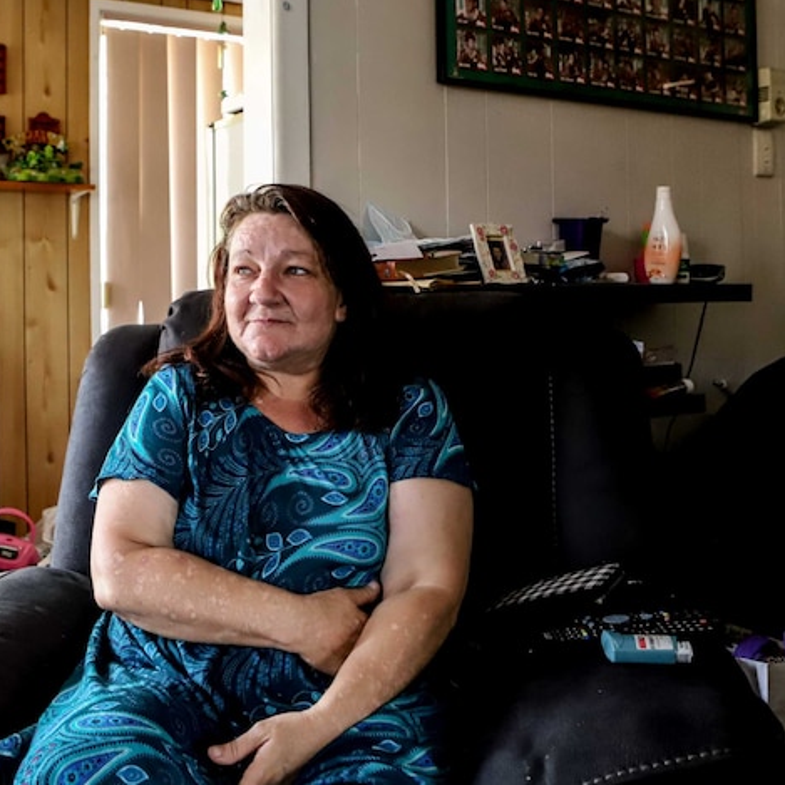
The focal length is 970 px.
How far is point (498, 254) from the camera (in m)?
2.016
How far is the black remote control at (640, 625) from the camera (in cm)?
121.9
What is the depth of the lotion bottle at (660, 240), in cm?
228.3
